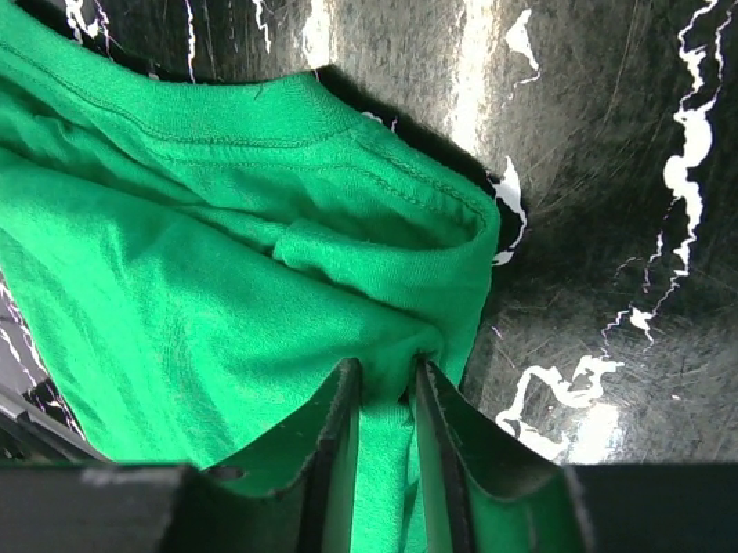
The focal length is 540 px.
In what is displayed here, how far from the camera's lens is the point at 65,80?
196 mm

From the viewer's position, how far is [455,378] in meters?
0.160

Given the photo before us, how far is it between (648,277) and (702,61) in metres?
0.047

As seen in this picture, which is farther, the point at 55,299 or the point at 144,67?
the point at 55,299

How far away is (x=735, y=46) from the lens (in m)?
0.096

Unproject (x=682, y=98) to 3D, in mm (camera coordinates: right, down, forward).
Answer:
(61, -35, 104)

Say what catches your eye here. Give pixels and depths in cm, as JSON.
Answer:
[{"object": "green cloth", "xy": [384, 373], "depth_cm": 14.9}]

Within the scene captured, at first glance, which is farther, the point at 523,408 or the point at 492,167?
the point at 523,408

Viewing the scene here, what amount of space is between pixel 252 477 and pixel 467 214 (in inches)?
3.45

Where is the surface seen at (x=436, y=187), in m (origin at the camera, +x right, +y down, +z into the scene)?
(0.017, -0.022, 0.136)

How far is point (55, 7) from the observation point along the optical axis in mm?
192

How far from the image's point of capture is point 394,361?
14.7 cm

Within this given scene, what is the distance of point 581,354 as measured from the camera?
144mm

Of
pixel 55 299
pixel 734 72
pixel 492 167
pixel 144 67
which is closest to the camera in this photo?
pixel 734 72

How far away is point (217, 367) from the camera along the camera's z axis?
0.598 feet

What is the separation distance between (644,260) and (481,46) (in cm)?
6.1

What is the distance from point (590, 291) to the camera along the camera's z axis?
134 millimetres
